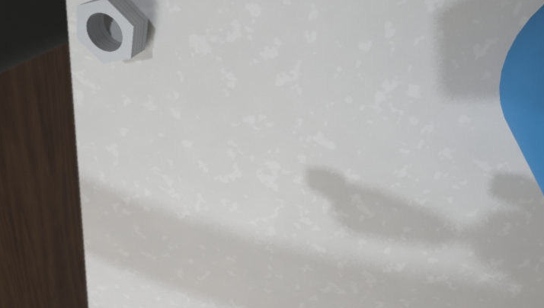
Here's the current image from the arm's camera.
**Question:** Identify whichever of the surface at (206,107) and the surface at (337,280) lies farther from the camera.
**Answer:** the surface at (337,280)

**Question:** Identify whichever of the surface at (84,68) and the surface at (357,24) lies farther from the camera.
**Answer:** the surface at (84,68)

**Question:** Identify whichever of the surface at (280,199) and the surface at (331,89) lies farther from the camera.
**Answer:** the surface at (280,199)

**Question:** The nut at (99,33) is how far from the camera (cm)?
**Answer:** 20.0cm

